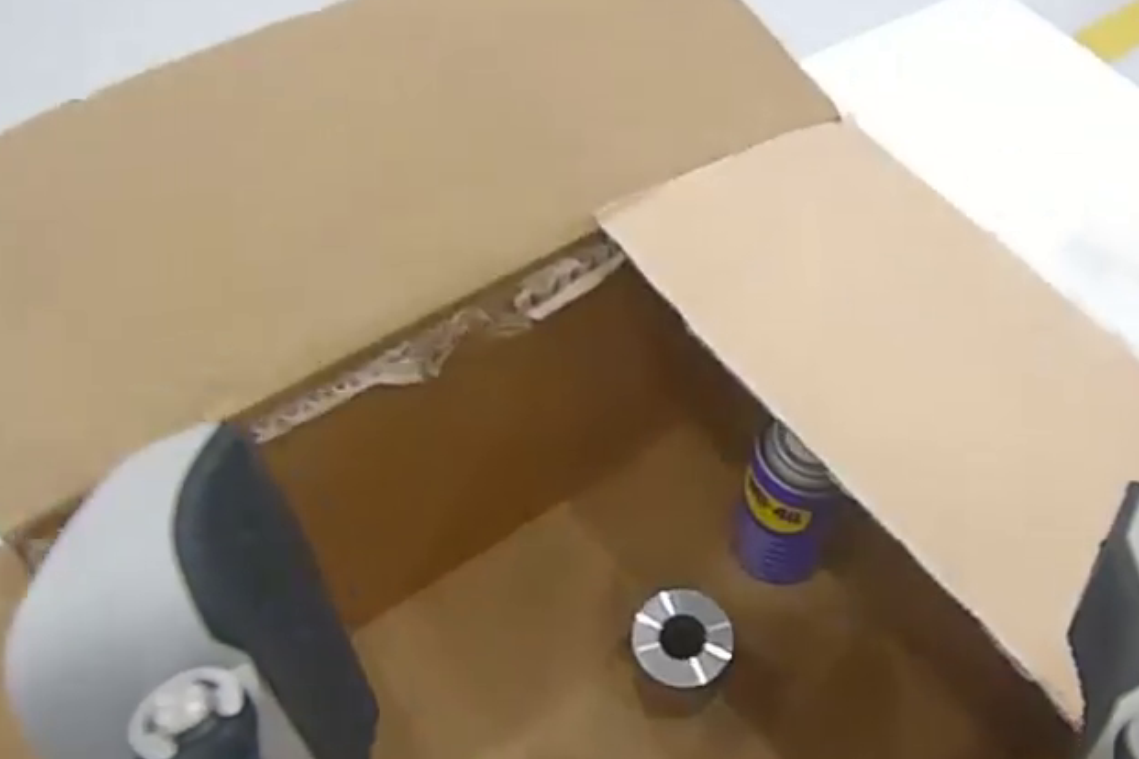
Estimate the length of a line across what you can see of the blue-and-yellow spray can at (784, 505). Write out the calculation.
Actual size: about 3.7 cm
Edges: (743, 492), (832, 521)
Size in the image = sqrt((832 - 743)^2 + (521 - 492)^2) = 94 px
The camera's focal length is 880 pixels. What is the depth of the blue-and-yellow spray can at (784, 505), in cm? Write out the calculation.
Depth = focal length * actual size / size in the image = 880 * 3.7 / 94 = 34.6 cm
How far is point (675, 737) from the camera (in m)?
0.36
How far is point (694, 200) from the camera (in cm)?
29.9
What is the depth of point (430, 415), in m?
0.30
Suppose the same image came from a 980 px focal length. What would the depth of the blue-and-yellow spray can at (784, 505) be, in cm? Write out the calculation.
Depth = focal length * actual size / size in the image = 980 * 3.7 / 94 = 38.6 cm
